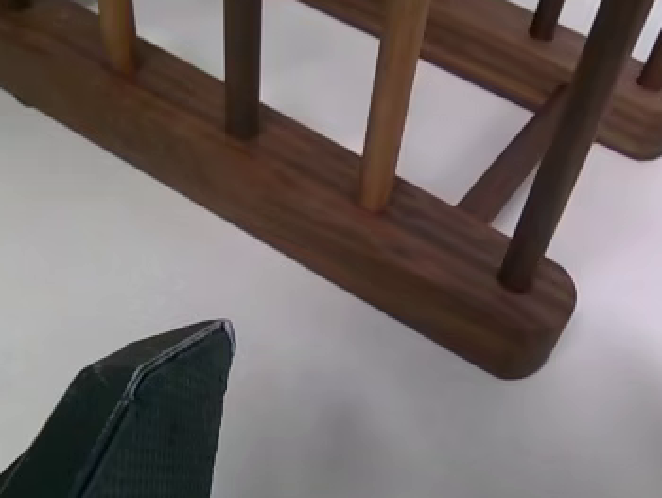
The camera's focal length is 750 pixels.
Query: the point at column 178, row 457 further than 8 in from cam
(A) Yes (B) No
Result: B
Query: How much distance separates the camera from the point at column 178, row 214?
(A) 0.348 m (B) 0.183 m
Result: B
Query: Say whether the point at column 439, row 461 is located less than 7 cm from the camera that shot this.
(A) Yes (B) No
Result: B
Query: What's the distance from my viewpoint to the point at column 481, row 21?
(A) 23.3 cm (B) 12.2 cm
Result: A
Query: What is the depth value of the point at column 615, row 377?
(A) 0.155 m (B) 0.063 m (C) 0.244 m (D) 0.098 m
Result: A
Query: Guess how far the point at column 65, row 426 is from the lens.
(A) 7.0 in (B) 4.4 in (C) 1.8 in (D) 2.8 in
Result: D
